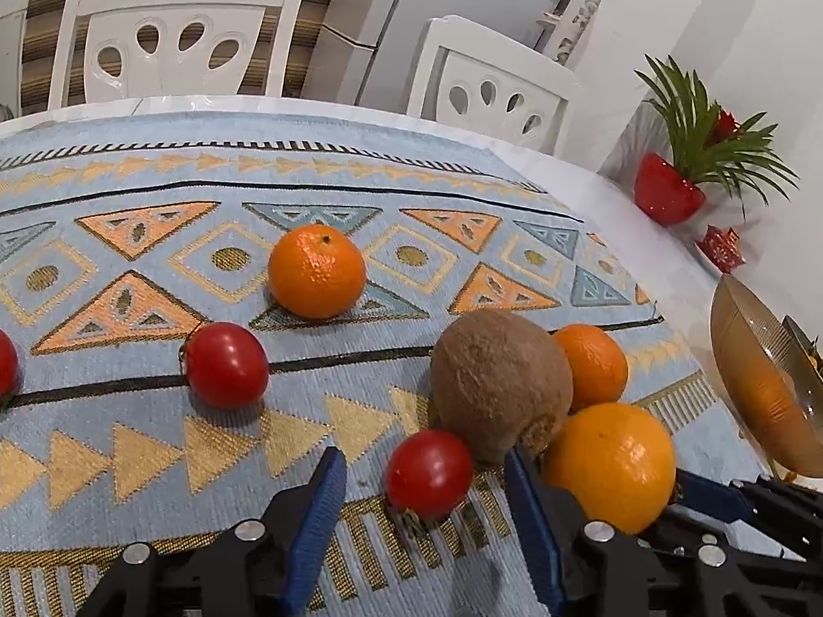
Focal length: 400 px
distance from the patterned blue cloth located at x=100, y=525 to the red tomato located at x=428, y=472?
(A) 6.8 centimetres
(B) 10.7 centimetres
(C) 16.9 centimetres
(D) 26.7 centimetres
B
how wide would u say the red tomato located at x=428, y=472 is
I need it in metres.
0.029 metres
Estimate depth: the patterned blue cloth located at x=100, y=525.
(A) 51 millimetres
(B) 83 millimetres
B
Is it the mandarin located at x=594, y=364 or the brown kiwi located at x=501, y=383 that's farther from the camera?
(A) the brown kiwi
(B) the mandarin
B
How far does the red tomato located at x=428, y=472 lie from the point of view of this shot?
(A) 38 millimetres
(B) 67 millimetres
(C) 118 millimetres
C
